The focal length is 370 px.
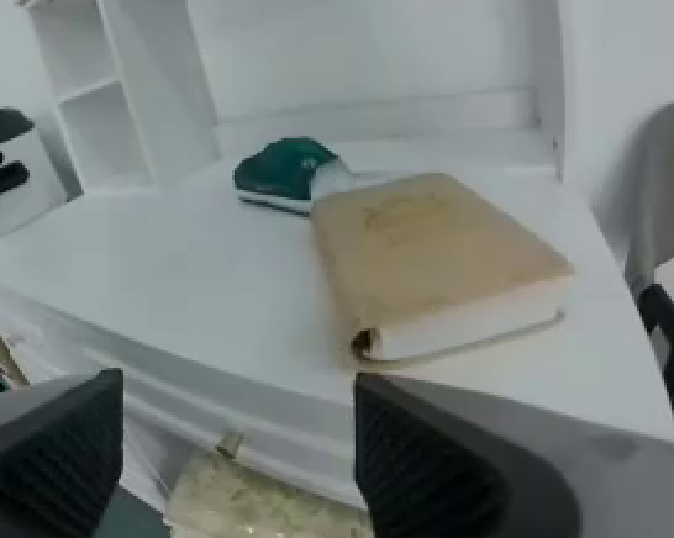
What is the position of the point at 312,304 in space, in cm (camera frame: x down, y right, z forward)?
(3.2, -2.1, 33.5)

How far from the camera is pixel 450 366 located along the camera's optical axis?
0.855 feet

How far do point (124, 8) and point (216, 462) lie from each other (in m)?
0.84

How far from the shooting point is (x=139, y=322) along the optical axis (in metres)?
0.33

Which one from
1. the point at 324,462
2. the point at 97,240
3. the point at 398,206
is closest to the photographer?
the point at 324,462

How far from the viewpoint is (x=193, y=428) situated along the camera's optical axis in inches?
14.71

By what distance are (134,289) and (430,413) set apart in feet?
1.30

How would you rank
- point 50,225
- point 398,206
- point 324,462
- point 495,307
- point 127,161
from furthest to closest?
1. point 127,161
2. point 50,225
3. point 398,206
4. point 324,462
5. point 495,307

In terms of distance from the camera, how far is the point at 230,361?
28.5 cm

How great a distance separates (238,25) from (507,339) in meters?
0.78

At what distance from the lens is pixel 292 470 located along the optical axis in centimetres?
34.0

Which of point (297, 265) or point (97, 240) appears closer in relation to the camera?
point (297, 265)

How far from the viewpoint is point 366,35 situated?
0.64 metres

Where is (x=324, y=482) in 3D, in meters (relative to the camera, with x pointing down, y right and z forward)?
(0.195, -0.004, 0.332)

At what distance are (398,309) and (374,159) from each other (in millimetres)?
435

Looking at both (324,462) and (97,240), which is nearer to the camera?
(324,462)

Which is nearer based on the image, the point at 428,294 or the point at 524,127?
the point at 428,294

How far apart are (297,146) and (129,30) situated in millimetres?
448

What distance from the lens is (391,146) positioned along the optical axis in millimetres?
669

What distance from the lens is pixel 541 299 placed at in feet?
0.86

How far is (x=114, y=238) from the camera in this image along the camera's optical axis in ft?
1.73

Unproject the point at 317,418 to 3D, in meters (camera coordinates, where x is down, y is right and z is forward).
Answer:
(0.107, -0.011, 0.269)

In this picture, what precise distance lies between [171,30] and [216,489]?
886mm
